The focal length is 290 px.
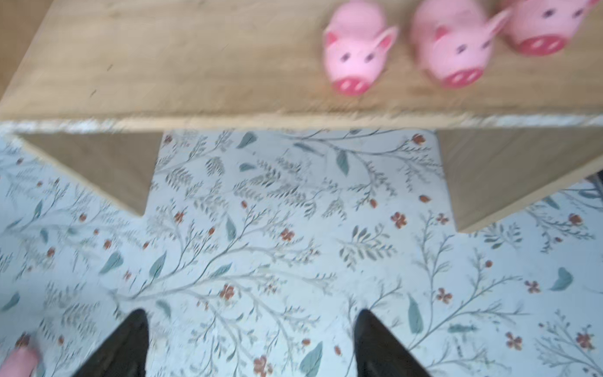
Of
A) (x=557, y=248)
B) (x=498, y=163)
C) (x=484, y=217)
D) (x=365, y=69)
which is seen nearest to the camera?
(x=365, y=69)

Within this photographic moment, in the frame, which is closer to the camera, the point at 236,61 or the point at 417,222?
the point at 236,61

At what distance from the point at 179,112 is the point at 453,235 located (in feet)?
1.042

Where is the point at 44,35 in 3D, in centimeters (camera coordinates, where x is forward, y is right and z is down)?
(18.1, -19.3, -10.8)

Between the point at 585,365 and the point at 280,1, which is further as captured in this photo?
the point at 585,365

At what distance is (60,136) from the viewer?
214 mm

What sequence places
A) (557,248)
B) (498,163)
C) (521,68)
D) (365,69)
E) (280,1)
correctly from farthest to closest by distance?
(557,248), (498,163), (280,1), (521,68), (365,69)

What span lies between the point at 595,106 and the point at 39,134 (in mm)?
340

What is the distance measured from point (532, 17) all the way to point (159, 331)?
15.09 inches

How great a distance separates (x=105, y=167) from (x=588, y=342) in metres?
0.481

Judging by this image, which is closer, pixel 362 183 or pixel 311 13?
pixel 311 13

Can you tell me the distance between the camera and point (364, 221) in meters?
0.360

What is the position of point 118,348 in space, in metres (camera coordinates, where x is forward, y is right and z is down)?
(0.071, -0.046, 0.038)

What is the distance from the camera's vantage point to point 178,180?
37.3 centimetres

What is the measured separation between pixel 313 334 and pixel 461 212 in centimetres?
19.7

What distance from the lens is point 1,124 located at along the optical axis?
15.9 centimetres

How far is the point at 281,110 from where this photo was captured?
0.158 meters

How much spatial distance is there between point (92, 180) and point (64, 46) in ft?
0.410

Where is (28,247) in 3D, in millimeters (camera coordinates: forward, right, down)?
(339, -359, 75)

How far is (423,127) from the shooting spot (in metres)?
0.167

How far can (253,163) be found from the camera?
1.257 feet

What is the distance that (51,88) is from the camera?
0.164m

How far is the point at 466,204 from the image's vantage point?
1.107ft
